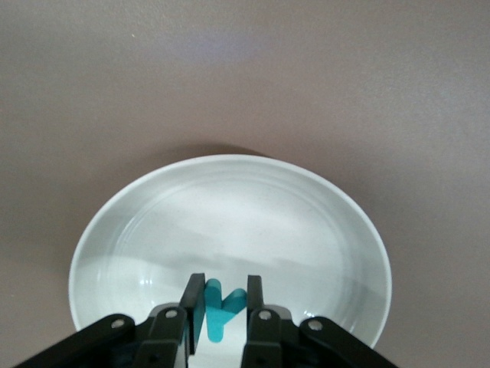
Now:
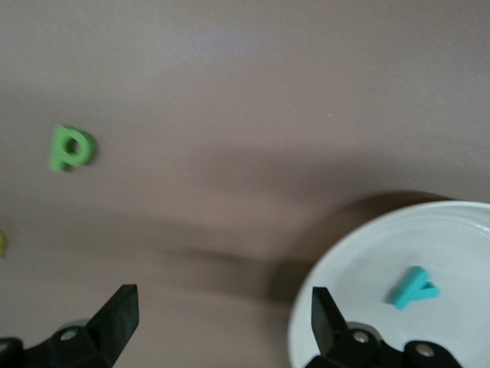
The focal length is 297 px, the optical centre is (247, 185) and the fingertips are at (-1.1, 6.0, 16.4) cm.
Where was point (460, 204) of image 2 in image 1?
[266, 161]
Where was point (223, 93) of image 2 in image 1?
out of view
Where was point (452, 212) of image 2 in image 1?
[255, 170]
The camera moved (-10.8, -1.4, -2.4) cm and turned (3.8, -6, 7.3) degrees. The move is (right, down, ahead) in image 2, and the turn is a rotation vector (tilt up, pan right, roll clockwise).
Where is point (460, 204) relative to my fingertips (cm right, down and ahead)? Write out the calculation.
Same point in image 1: (266, 161)
Lens distortion: small
Corrected for the turn = (266, 161) rotated by (-3.8, 6, -7.3) degrees = (295, 176)
Parallax in x = 295 - 460 = -165 px
Pixels from centre = 295 - 247 = 48 px
Depth = (focal length × move right - pixels from centre × move ahead) / parallax = (297 × (-10.8) - 48 × (-2.4)) / (-165) = (-3207.6 - (-115.2)) / (-165) = -3092.4 / (-165) = 18.7 cm
Right of the camera ≈ 13.6 cm
Down from the camera ≈ 1.2 cm
Offset = (right, down, depth) - fingertips = (13.6, 1.2, 18.7) - (-1.1, 6.0, 16.4) = (14.7, -4.8, 2.3) cm
Is that point where the fingertips would close? no
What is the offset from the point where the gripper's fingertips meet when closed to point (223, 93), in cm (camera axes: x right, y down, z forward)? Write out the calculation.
Same point in image 1: out of view, so can't triangulate
Depth ≈ 19.3 cm
Right of the camera = (x - centre x) × depth / focal length = (223 - 247) × 19.3 / 297 = -1.6 cm
Down from the camera = (y - centre y) × depth / focal length = (93 - 185) × 19.3 / 297 = -6.0 cm
Offset = (right, down, depth) - fingertips = (-1.6, -6.0, 19.3) - (-1.1, 6.0, 16.4) = (-0.5, -12.0, 2.9) cm
Is that point where the fingertips would close? no
